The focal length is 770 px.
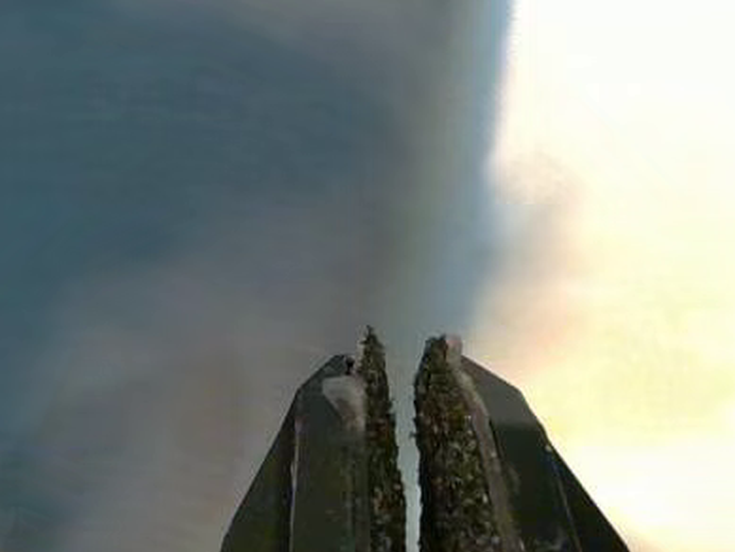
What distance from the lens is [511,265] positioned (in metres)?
0.284

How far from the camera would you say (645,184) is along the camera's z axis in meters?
0.316

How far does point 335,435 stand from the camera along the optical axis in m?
0.085

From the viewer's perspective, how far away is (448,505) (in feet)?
0.280

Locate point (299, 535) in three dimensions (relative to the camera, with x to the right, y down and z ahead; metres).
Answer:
(-0.007, 0.025, 0.072)

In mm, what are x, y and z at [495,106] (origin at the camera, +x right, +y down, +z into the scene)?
(51, -68, 313)

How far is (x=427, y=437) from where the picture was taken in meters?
0.098

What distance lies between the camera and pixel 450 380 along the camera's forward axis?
0.309 feet

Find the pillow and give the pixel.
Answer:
(99, 184)

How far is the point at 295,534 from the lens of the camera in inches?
2.86

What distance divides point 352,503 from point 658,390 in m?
0.212

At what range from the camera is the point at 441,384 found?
3.82 inches
